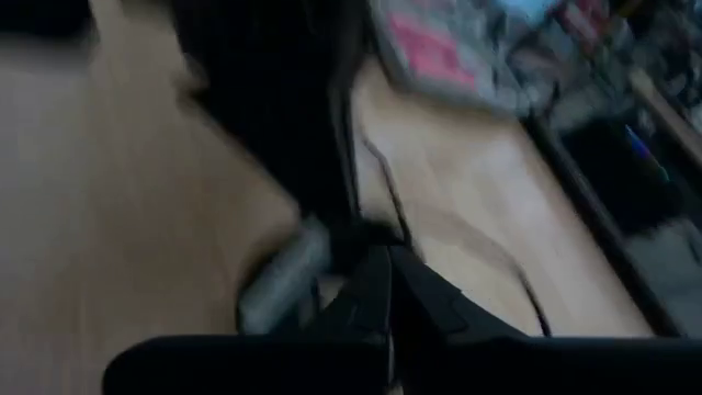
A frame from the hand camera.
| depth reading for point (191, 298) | 142 mm |
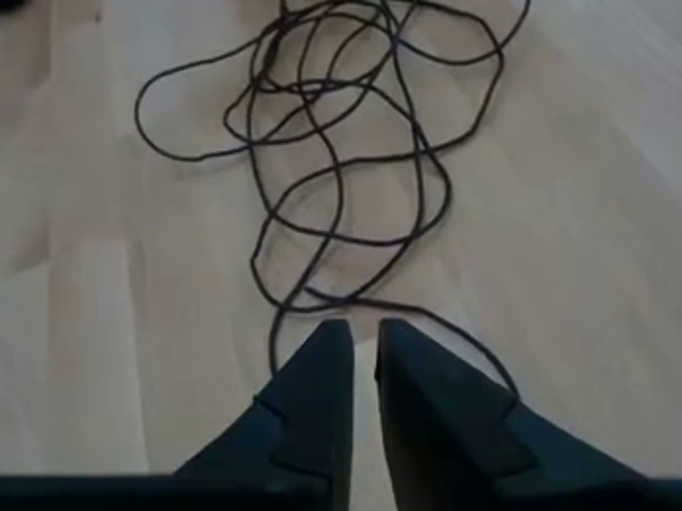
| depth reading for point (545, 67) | 286 mm |
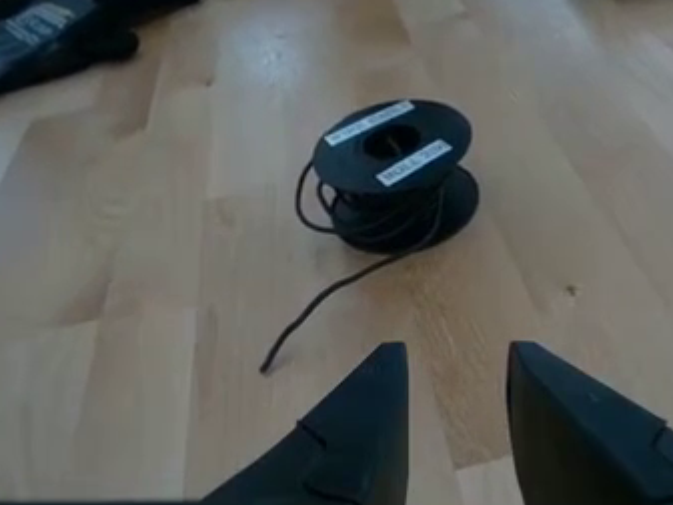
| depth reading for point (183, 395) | 243 mm |
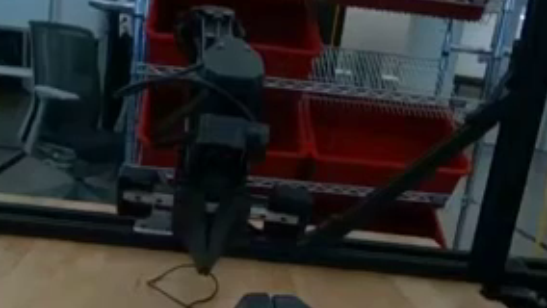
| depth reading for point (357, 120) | 2037 mm |
